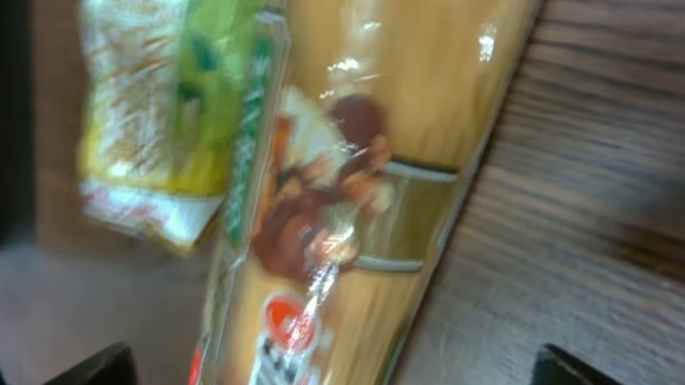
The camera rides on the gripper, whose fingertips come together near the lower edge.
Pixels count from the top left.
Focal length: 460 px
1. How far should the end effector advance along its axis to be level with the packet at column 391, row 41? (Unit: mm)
42 millimeters
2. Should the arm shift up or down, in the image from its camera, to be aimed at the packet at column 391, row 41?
up
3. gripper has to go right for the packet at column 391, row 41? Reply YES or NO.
YES
